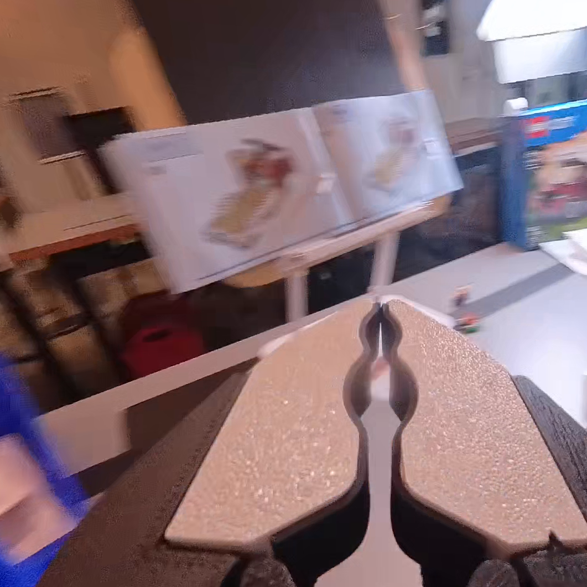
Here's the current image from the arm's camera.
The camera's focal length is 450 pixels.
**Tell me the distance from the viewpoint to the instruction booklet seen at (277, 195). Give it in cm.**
45.3 centimetres.

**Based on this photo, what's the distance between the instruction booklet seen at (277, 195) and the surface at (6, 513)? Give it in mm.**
350 millimetres.

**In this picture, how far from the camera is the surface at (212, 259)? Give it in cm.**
42.2 centimetres.

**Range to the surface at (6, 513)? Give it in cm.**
39.7 centimetres.

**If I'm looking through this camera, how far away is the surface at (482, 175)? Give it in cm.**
236.0 centimetres.

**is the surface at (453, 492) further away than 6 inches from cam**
Nope.

